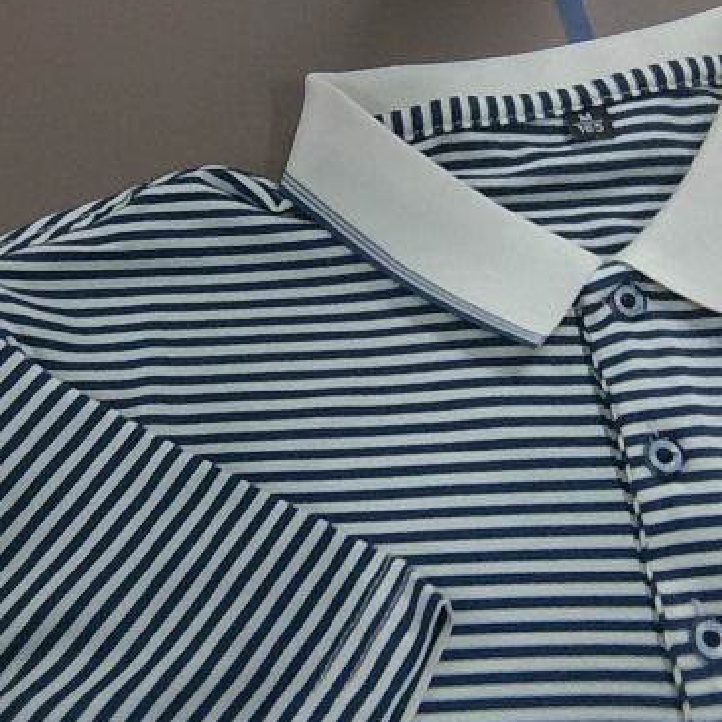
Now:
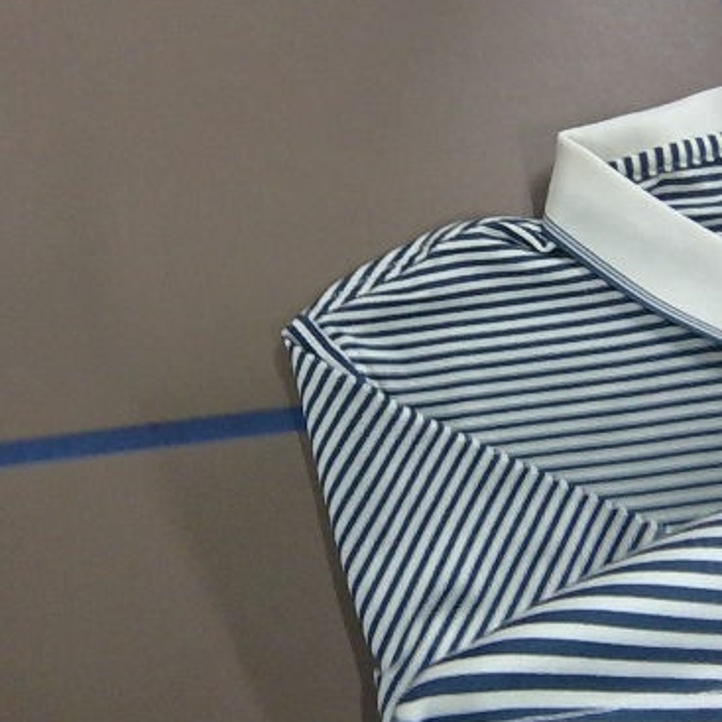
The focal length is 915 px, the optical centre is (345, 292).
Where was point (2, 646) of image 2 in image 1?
out of view
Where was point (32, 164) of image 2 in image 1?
out of view
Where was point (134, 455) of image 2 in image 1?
out of view
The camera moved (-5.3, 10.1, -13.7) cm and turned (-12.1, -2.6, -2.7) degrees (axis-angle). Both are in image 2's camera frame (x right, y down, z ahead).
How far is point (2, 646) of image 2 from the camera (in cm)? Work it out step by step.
Same point in image 1: out of view, so can't triangulate
Estimated depth ≈ 35.1 cm
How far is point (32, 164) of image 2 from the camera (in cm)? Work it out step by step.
Same point in image 1: out of view, so can't triangulate
Estimated depth ≈ 39.6 cm
